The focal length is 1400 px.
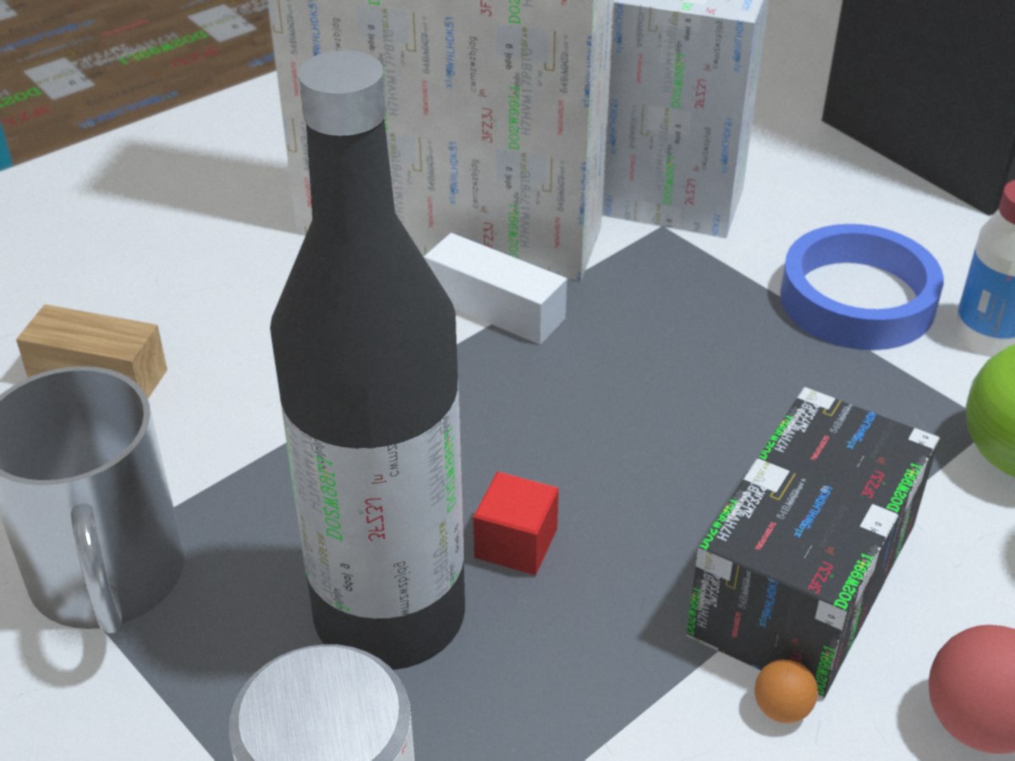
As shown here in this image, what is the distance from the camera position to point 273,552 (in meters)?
0.726

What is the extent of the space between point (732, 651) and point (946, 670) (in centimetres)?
10.1

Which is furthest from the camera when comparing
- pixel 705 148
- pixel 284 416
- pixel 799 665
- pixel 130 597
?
pixel 705 148

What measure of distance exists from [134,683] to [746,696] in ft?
0.949

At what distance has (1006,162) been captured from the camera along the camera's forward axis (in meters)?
0.920

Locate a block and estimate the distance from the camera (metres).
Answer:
[92, 345], 0.795 metres

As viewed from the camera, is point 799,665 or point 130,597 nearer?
point 799,665

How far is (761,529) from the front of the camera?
0.649m

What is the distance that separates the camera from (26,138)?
2.233m

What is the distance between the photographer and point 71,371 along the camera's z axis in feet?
2.222

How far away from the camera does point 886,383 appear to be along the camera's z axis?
82.2 cm

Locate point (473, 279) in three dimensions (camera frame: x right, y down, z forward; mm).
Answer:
(-21, -61, 847)

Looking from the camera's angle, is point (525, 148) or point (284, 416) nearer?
point (284, 416)

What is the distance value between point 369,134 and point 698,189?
44.4cm

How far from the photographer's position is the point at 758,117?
103.9 centimetres

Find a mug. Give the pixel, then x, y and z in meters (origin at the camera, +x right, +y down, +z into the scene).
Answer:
[89,506], at (-0.189, 0.057, 0.634)

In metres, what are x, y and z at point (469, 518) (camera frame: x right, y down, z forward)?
(-0.020, 0.073, 0.744)

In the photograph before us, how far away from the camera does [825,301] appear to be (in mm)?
841

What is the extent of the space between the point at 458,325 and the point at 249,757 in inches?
15.99
